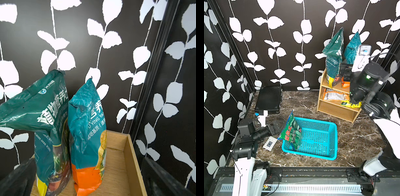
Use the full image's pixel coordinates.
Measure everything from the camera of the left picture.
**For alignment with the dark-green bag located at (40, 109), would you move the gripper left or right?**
Left.

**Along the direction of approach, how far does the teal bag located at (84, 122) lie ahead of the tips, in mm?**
Approx. 137 mm.

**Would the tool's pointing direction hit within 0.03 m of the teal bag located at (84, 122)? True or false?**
False.

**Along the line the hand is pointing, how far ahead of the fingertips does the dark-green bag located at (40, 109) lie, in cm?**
Approx. 11.9 cm.

